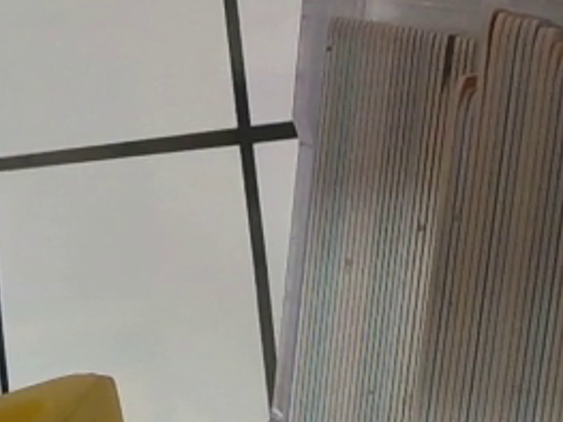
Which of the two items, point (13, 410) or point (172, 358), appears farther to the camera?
point (172, 358)

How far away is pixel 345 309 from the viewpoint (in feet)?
0.39

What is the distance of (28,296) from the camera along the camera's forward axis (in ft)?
0.82

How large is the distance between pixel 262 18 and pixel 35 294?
0.11 meters

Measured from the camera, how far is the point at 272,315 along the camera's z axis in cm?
19.7

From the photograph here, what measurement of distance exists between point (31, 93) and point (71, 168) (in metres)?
0.03

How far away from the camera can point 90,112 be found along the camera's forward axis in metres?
0.23

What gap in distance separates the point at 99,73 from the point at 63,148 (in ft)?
0.08

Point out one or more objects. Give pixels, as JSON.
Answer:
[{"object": "credit cards", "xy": [491, 309]}]

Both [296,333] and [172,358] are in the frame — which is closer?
[296,333]

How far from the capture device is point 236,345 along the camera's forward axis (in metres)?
0.20

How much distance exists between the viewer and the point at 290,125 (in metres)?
0.19

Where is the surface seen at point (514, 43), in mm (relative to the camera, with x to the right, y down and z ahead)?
(27, -19, 96)

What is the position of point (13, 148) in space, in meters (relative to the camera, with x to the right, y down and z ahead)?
(-0.075, -0.018, 0.246)

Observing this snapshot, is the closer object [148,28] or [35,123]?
[148,28]

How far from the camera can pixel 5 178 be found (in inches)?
9.83

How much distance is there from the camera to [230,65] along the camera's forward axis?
0.641 ft
